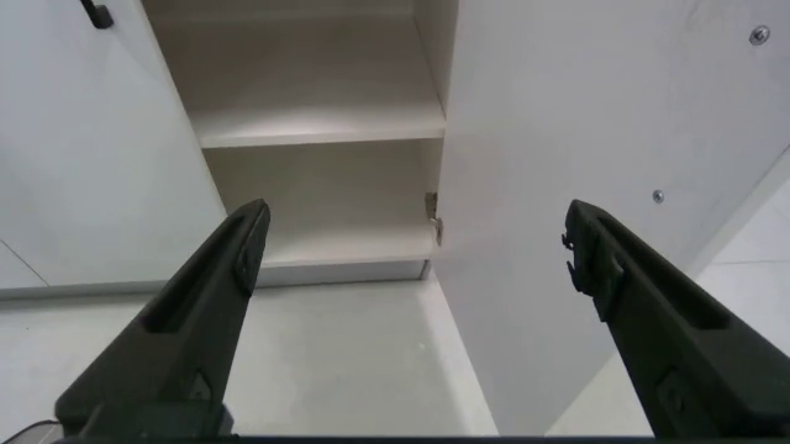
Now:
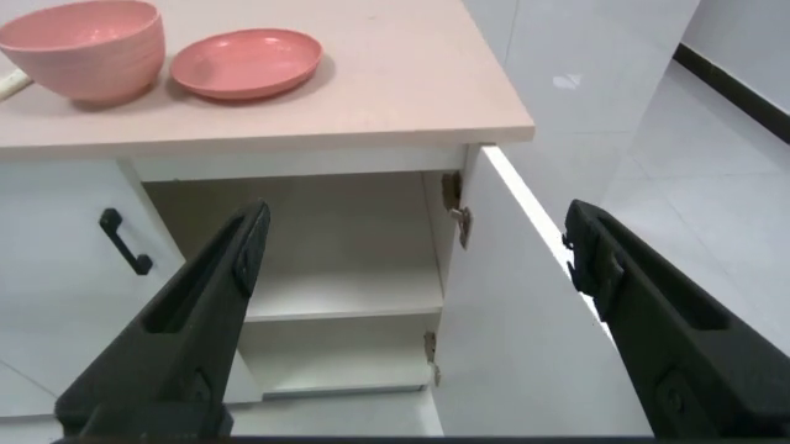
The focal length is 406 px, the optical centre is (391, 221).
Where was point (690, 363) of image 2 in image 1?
on the gripper
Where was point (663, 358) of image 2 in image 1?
on the gripper
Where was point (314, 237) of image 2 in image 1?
[305, 83]
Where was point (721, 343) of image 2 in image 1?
on the gripper
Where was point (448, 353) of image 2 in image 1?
[452, 178]
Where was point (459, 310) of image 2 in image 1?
[464, 92]
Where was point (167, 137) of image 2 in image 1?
out of view
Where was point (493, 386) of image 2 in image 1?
[505, 123]
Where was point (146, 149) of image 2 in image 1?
out of view
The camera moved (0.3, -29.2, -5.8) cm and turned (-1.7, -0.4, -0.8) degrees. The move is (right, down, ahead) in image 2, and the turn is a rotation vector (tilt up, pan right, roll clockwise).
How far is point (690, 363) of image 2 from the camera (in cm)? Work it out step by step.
In image 1: it moves with the camera, so can't triangulate
Estimated depth ≈ 7.1 cm
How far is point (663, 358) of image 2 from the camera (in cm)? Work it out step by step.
In image 1: it moves with the camera, so can't triangulate
Estimated depth ≈ 7.9 cm
